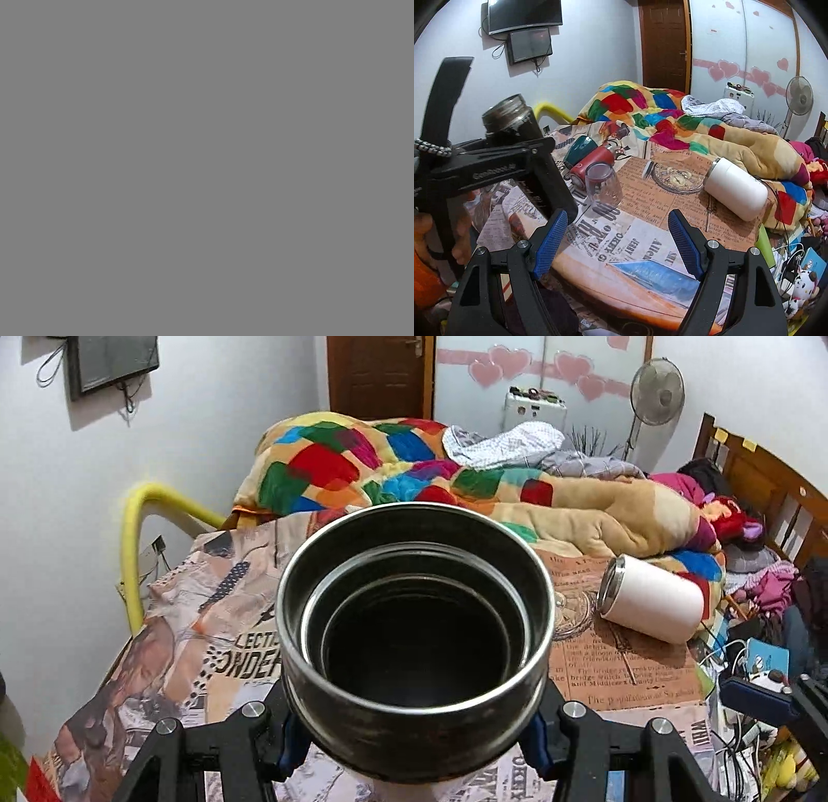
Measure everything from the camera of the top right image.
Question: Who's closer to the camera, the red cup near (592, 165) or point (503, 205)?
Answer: The red cup near (592, 165).

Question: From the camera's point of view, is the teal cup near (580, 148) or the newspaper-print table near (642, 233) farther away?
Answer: The teal cup.

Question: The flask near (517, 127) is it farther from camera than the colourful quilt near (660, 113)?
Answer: No.

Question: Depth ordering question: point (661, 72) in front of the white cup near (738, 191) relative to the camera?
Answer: No.

